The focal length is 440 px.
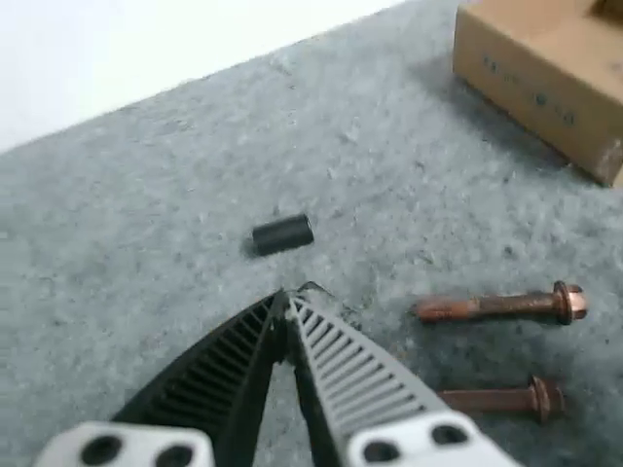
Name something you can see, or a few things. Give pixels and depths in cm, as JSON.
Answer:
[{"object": "lone sleeve", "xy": [282, 233], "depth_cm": 25.5}]

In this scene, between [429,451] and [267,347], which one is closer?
[429,451]

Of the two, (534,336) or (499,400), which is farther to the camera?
(534,336)

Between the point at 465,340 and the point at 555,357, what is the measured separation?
38 mm

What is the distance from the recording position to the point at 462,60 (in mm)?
322

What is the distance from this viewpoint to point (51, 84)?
37.7cm

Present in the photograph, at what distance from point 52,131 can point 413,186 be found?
0.34 m

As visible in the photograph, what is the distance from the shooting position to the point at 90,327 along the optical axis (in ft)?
0.84

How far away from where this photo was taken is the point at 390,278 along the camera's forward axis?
237 mm

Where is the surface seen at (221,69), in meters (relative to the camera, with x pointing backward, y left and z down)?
(-0.419, 0.086, -0.156)

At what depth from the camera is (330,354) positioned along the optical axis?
0.10m

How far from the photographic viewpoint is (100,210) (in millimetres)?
322

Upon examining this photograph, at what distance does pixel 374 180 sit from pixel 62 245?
0.22 m

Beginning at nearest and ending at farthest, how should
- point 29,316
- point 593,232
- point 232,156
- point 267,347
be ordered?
point 267,347 → point 593,232 → point 29,316 → point 232,156

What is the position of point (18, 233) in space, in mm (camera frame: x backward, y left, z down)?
(-323, 216, 0)

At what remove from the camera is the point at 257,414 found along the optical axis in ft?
0.32

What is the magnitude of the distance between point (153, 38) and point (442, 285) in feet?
1.06

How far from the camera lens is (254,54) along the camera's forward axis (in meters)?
0.42
